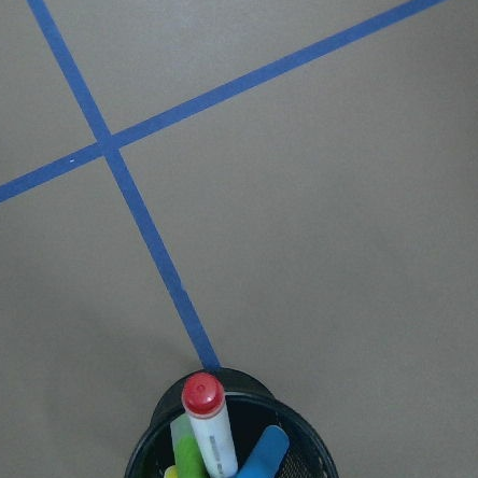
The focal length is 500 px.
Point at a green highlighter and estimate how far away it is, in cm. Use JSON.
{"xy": [184, 463], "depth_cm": 24.2}
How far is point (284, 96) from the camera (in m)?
0.327
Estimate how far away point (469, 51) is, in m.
0.336
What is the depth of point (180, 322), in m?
0.305
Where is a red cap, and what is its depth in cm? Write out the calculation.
Pixel: (204, 391)
Edges: (203, 373), (203, 416)
Span in the image = 416 - 373 = 43 px
Physical span ≈ 1.5 cm
Distance from the camera = focal length × physical span / span in the image = 500 × 1.5 / 43 = 17.4 cm
